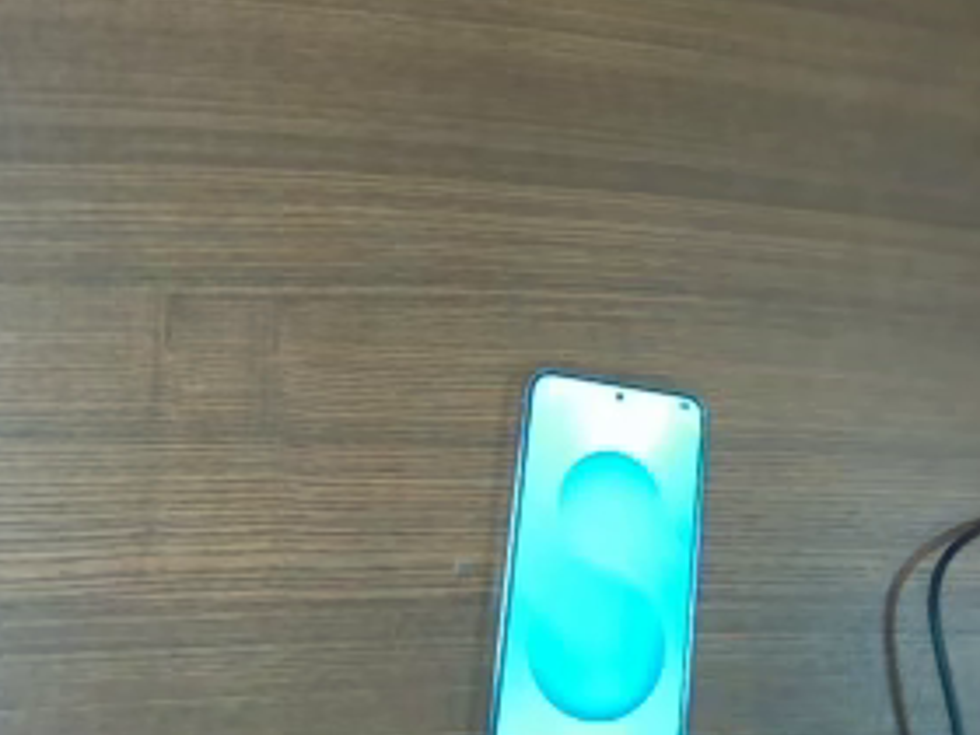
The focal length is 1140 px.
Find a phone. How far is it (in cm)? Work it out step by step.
Pixel: (603, 526)
Edges: (505, 579), (694, 594)
Apparent size = sqrt((694 - 505)**2 + (594 - 579)**2) = 190 px
Physical size ~ 7.0 cm
Distance = focal length * physical size / apparent size = 1140 * 7.0 / 190 = 42.0 cm
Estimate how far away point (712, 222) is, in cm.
45.7
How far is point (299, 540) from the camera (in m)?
0.385
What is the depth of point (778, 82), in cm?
48.1
